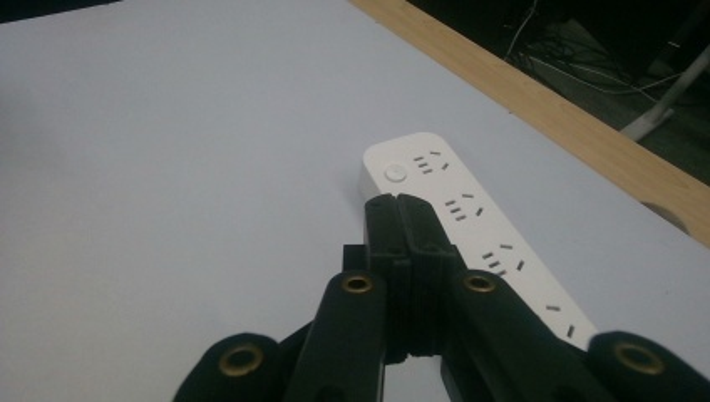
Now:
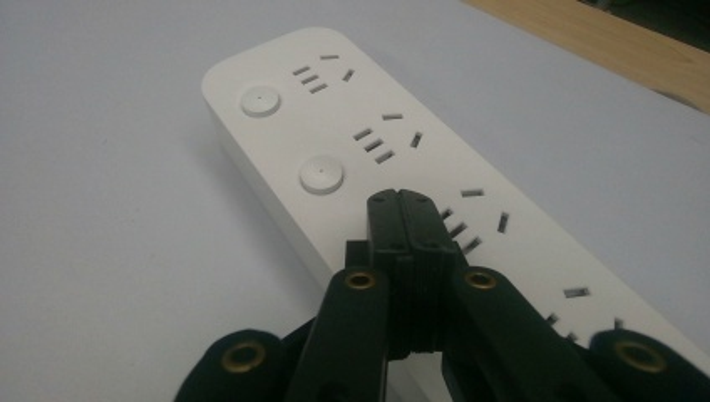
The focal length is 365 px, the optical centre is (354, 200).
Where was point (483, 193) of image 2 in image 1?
[512, 247]
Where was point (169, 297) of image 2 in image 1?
[327, 270]
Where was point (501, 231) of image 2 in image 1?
[518, 270]
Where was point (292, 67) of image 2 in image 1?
[413, 156]
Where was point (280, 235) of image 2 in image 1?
hidden
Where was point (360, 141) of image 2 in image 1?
[448, 206]
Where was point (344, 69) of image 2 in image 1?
[443, 162]
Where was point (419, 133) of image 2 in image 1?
[481, 207]
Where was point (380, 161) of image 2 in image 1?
[458, 220]
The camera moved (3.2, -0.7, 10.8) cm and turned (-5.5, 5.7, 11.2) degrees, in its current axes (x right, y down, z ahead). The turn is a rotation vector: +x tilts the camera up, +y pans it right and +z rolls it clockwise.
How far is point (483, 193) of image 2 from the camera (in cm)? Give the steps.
In image 1: (512, 247)
Lens distortion: small
Corrected for the turn = (512, 247) rotated by (5.5, -5.7, -11.2) degrees = (473, 184)
Parallax in x = 473 - 483 = -10 px
Pixels from centre = 473 - 354 = 119 px
Depth = (focal length · move right - pixels from centre · move ahead) / parallax = (365 · 3.2 - 119 · 10.8) / (-10) = (1168 - 1285.2) / (-10) = -117.2 / (-10) = 11.7 cm
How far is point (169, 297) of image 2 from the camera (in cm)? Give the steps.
In image 1: (327, 270)
Lens distortion: small
Corrected for the turn = (327, 270) rotated by (5.5, -5.7, -11.2) degrees = (302, 242)
Parallax in x = 302 - 169 = 133 px
Pixels from centre = 302 - 354 = -52 px
Depth = (focal length · move right - pixels from centre · move ahead) / parallax = (365 · 3.2 - (-52) · 10.8) / 133 = (1168 - (-561.6)) / 133 = 1729.6 / 133 = 13.0 cm
